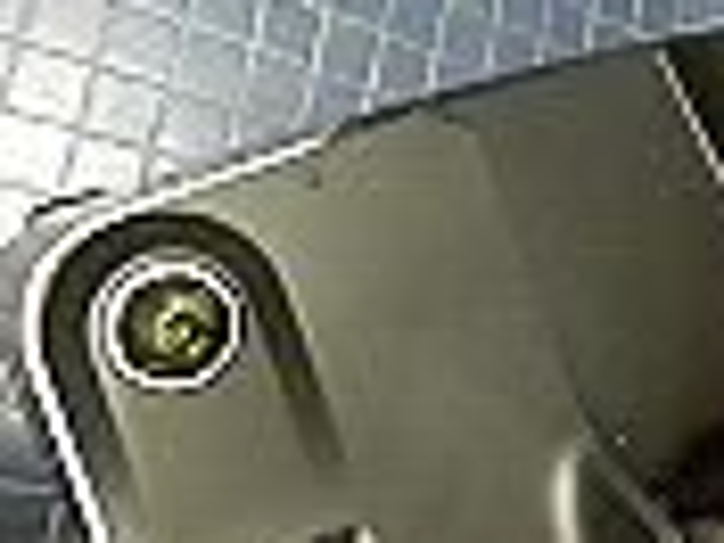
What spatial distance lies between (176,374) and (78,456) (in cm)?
4.9

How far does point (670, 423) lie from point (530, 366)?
115mm

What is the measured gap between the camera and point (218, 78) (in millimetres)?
618

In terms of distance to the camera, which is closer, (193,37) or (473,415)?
(473,415)

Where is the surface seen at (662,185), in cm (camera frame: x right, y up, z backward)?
(19.5, 5.6, -45.4)

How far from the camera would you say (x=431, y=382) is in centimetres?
35.6

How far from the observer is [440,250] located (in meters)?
0.371

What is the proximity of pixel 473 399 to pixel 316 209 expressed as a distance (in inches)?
4.71

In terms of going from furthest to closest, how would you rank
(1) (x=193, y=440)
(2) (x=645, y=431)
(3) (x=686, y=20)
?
(3) (x=686, y=20) → (2) (x=645, y=431) → (1) (x=193, y=440)

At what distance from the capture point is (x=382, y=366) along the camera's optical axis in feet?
1.155

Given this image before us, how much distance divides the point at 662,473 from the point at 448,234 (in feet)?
0.630

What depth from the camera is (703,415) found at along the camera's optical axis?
422 mm

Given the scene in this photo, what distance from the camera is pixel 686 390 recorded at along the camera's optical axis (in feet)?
1.388

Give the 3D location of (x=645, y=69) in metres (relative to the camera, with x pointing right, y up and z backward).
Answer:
(0.193, 0.137, -0.477)

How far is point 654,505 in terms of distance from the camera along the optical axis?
0.338m

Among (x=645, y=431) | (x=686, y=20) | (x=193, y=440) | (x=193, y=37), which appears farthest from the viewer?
(x=686, y=20)

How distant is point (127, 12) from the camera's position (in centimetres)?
60.3

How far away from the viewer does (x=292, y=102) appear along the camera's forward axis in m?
0.632

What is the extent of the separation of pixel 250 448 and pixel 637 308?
0.796ft

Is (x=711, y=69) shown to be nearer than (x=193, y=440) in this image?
No

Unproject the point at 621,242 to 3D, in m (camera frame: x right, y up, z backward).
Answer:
(0.161, 0.018, -0.438)

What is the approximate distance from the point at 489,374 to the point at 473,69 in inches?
15.67

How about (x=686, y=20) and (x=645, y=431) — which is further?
(x=686, y=20)
